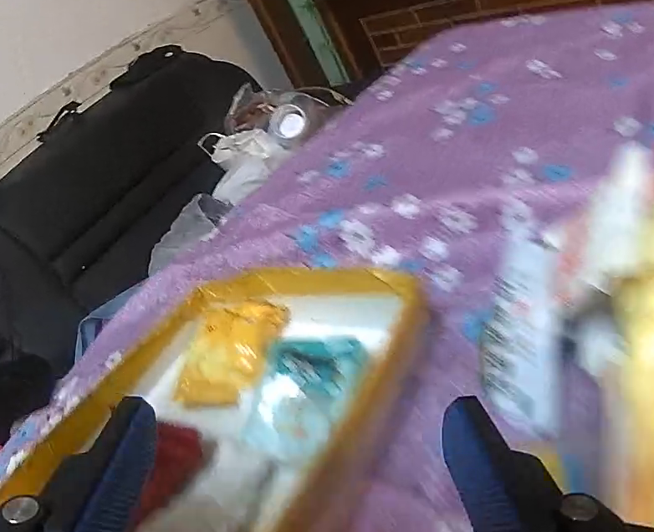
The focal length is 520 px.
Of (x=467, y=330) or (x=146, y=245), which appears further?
(x=146, y=245)

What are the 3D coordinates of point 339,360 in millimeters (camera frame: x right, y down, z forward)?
(7, 49, 267)

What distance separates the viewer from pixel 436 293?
31.0cm

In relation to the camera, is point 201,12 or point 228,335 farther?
point 201,12

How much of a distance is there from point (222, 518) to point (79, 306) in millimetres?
1051

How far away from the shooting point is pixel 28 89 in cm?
125.3

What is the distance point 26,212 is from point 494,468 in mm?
1274

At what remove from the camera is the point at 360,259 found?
14.56 inches

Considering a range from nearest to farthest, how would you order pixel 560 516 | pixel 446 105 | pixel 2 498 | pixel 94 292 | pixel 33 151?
pixel 560 516, pixel 2 498, pixel 446 105, pixel 94 292, pixel 33 151

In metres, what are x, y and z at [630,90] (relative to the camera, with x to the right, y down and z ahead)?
(0.282, -0.161, 0.395)

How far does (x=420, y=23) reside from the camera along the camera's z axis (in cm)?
128.8

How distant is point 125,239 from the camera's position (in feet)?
3.97

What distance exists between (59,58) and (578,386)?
1586mm

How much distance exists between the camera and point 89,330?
42.51 inches

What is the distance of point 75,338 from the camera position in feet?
3.52

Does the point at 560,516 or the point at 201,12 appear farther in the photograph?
the point at 201,12

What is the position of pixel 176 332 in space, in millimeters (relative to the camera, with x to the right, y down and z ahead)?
(-109, 49, 361)

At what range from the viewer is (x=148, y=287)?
440mm

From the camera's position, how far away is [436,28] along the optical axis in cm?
126.8

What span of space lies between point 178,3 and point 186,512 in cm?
180.6

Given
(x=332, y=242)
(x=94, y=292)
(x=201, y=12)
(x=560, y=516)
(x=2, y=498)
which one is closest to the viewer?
(x=560, y=516)

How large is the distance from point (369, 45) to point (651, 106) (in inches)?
48.38

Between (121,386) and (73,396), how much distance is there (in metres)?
0.09
